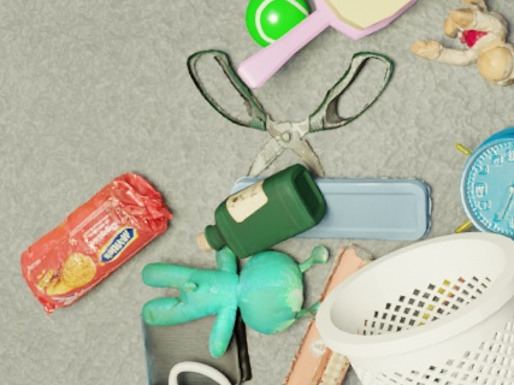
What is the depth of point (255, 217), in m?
1.075
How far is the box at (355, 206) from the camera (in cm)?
113.4
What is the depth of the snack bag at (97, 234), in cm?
116.8
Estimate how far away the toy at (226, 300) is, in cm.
112.6
